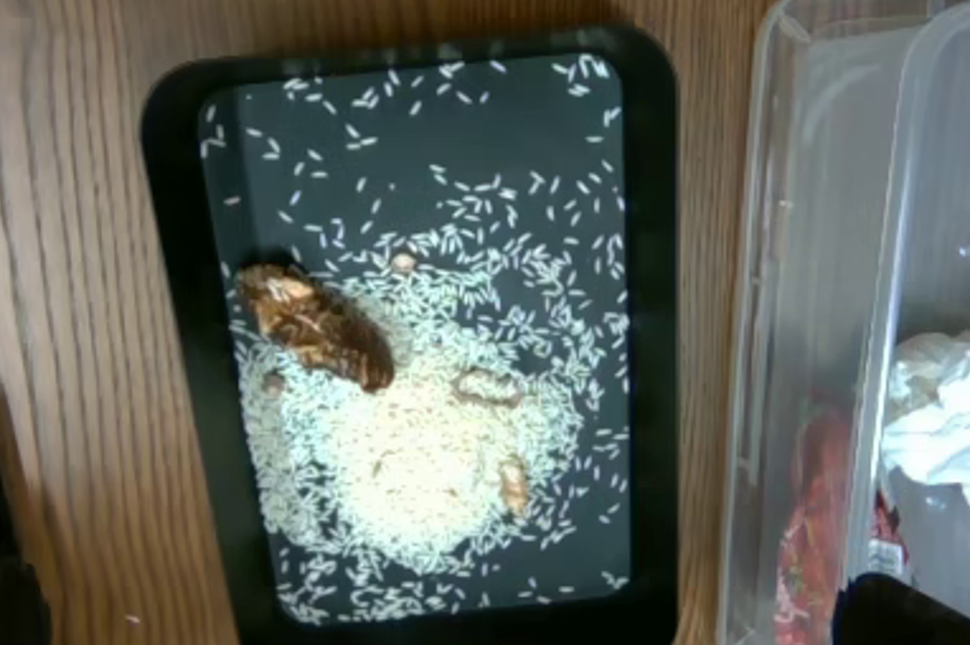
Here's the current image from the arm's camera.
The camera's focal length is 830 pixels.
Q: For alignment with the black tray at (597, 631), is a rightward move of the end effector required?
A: yes
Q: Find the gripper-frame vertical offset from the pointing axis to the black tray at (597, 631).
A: 23.8 cm down
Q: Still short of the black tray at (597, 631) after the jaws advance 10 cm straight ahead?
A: yes
